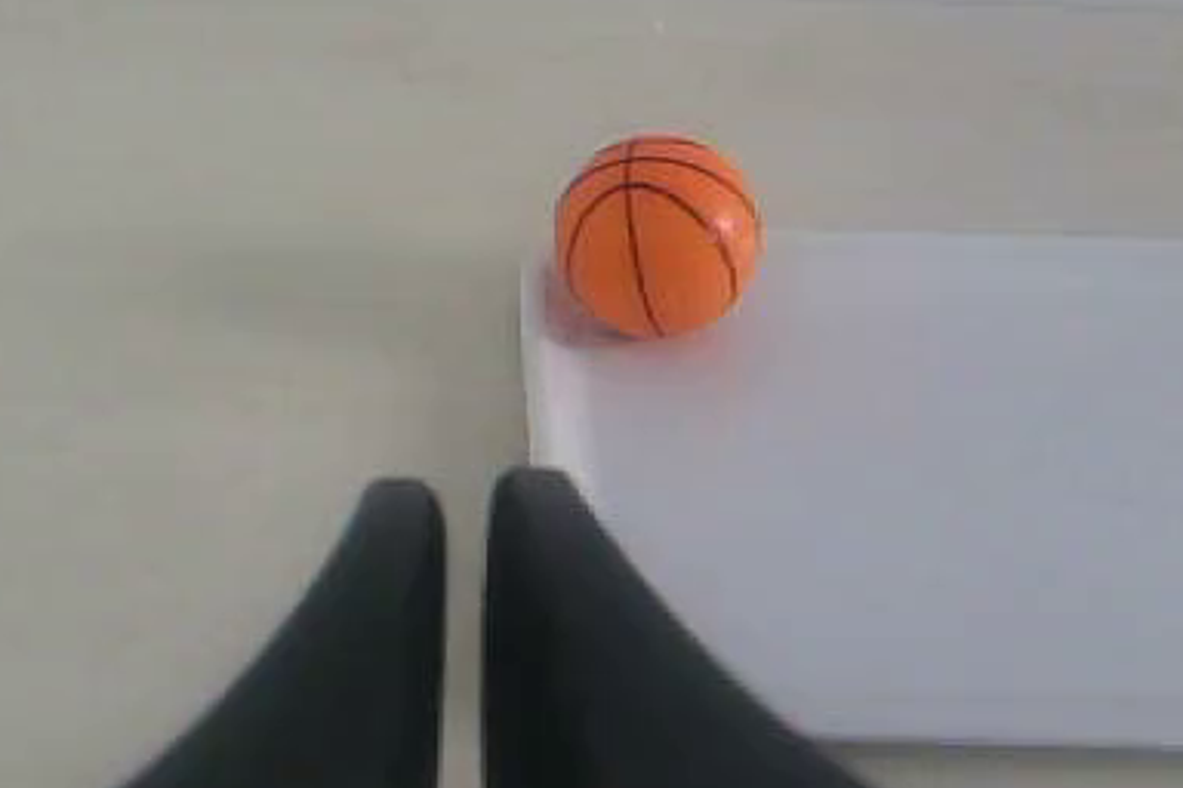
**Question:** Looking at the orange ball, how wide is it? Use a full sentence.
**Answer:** Edge to edge, the orange ball spans 2.4 inches.

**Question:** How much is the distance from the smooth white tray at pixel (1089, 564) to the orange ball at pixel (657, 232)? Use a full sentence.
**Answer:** Taking depth into account, the smooth white tray and the orange ball are 5.4 inches apart.

